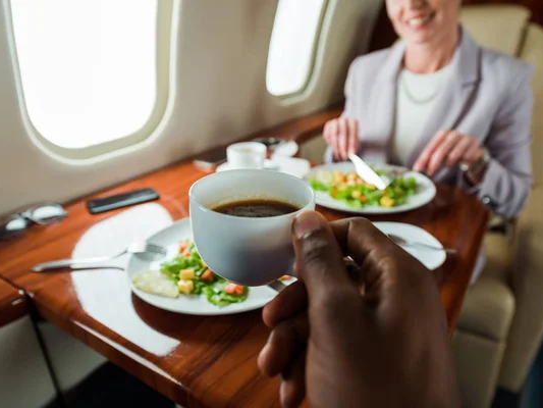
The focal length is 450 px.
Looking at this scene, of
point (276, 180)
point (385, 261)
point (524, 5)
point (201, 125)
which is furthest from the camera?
point (524, 5)

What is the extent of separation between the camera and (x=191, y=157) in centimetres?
134

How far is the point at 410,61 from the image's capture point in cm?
141

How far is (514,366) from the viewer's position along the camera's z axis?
4.57 ft

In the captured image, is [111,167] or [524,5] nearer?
[111,167]

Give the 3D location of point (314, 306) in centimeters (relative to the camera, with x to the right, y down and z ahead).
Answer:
(3, 8, 36)

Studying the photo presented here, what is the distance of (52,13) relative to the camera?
3.08 ft

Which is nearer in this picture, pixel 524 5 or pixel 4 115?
pixel 4 115

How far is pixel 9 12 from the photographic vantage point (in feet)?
2.61

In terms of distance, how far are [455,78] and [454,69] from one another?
3cm

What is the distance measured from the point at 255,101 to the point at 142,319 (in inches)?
45.2

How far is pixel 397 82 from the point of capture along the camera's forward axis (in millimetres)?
1416

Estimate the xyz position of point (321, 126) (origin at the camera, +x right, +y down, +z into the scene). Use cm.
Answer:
(20, -31, 181)

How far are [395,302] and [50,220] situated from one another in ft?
2.52

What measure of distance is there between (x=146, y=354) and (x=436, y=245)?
500 millimetres

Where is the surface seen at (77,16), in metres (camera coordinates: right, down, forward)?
(-0.44, -0.42, 1.00)

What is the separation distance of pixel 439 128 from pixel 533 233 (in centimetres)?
39

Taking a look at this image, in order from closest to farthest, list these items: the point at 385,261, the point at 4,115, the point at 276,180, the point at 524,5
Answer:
the point at 385,261 < the point at 276,180 < the point at 4,115 < the point at 524,5

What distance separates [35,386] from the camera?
2.56 ft

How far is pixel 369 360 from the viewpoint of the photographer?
0.34 metres

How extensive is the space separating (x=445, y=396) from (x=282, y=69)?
69.0 inches

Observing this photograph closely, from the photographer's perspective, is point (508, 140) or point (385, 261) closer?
point (385, 261)

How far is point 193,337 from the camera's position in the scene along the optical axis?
0.57 m
